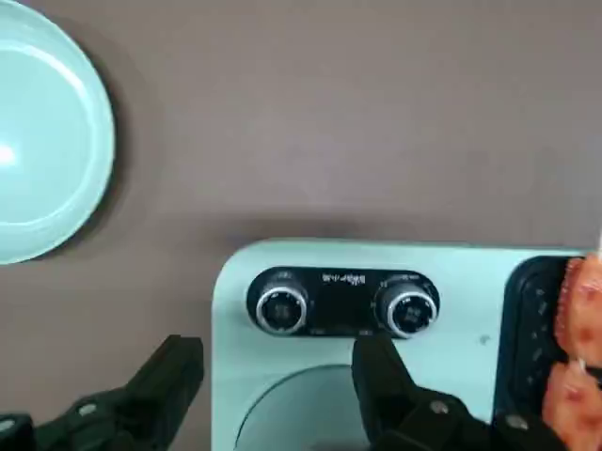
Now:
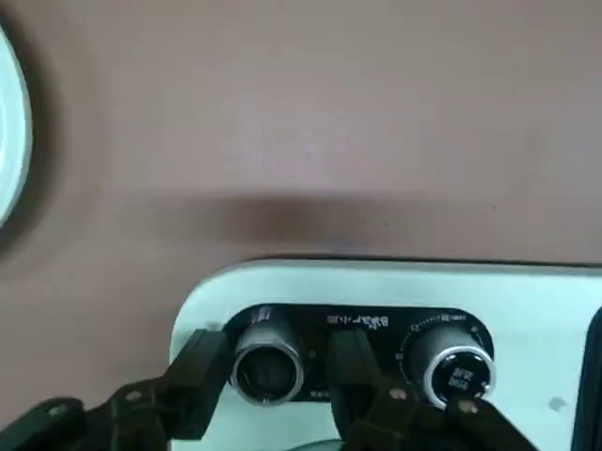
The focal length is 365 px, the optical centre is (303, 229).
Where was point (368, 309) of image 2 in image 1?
[351, 270]
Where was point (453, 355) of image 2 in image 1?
[409, 298]
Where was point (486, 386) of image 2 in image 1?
[429, 320]
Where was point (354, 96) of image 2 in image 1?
[342, 120]
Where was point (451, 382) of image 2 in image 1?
[406, 317]
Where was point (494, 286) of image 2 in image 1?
[439, 255]
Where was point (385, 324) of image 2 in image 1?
[362, 281]
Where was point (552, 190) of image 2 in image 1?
[491, 189]
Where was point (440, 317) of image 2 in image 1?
[401, 276]
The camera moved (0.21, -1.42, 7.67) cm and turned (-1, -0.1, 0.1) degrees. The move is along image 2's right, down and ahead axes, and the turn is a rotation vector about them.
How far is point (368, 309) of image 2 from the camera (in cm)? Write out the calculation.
Match in image 1: (351, 270)
Lens distortion: small
Without the rotation = (351, 270) rotated by (1, 0.1, -0.1) degrees = (352, 263)
Shift in y = 263 - 309 = -46 px
Pixels from centre = 263 - 229 = 34 px
Depth = (focal length × move down - pixels from centre × move ahead) / shift = (365 × (-1.42) - 34 × 7.67) / (-46) = (-518.3 - 260.78) / (-46) = -779.08 / (-46) = 16.9 cm
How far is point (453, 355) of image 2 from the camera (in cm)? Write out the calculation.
Match in image 1: (409, 298)
Lens distortion: small
Without the rotation = (409, 298) rotated by (1, 0.1, -0.1) degrees = (409, 291)
Shift in y = 291 - 355 = -64 px
Pixels from centre = 291 - 229 = 62 px
Depth = (focal length × move down - pixels from centre × move ahead) / shift = (365 × (-1.42) - 62 × 7.67) / (-64) = (-518.3 - 475.54) / (-64) = -993.84 / (-64) = 15.5 cm
